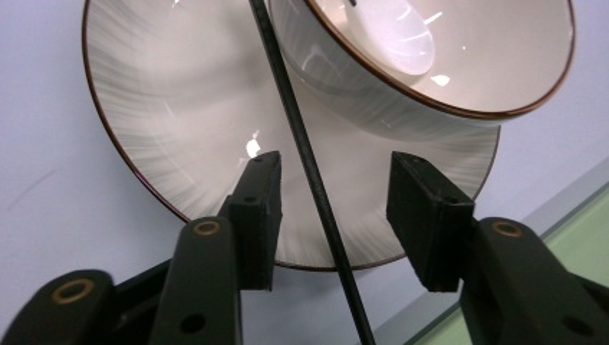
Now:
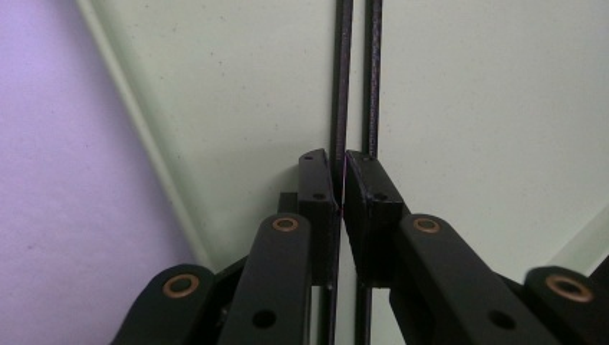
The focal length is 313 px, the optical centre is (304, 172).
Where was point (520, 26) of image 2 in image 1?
out of view
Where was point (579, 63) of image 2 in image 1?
out of view
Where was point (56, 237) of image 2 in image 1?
out of view
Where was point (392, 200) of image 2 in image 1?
on the gripper
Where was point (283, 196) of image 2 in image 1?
on the gripper
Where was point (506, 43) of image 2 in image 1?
out of view
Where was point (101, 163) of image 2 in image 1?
out of view
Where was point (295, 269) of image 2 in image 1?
on the gripper
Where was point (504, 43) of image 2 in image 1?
out of view
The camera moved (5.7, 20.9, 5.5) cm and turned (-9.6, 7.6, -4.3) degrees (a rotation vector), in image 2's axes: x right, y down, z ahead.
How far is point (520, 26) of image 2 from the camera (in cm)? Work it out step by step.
In image 1: out of view, so can't triangulate
Depth by eye ~ 16.5 cm
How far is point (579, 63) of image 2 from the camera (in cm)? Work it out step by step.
In image 1: out of view, so can't triangulate
Depth by eye ~ 18.7 cm
